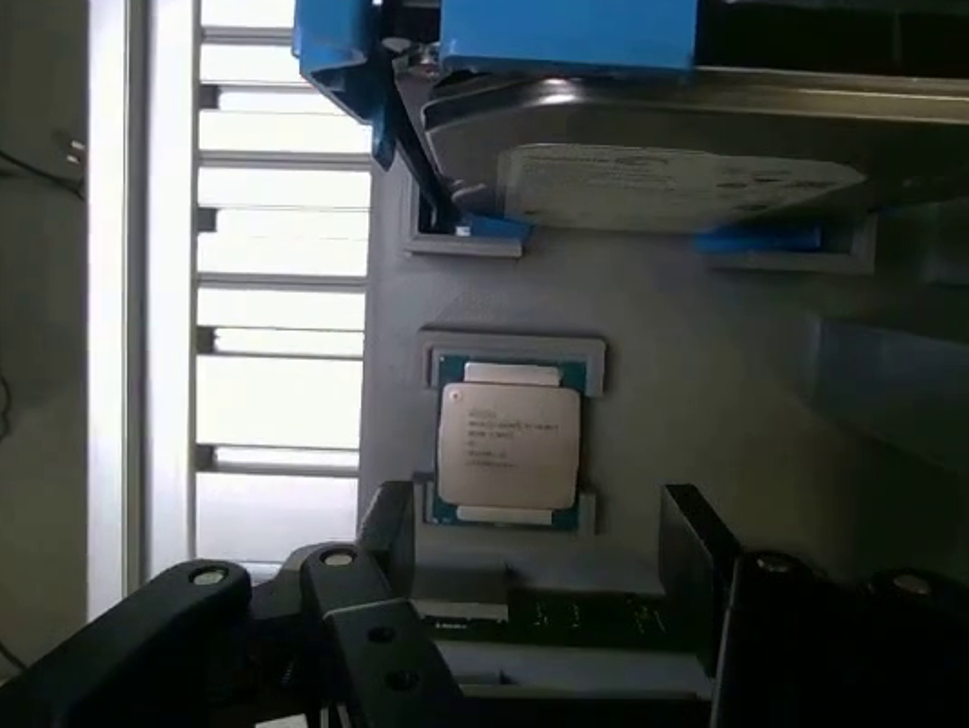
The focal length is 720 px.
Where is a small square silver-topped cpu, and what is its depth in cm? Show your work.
Position in the image: (508, 438)
Edge pixels: (438, 443), (577, 449)
Size in pixels = √((577 - 438)² + (449 - 443)²) = 139 px
True size ≈ 4.2 cm
Distance = focal length · true size / size in pixels = 720 · 4.2 / 139 = 21.8 cm
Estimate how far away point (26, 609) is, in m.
1.105
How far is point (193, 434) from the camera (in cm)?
23.9
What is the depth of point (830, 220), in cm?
18.2
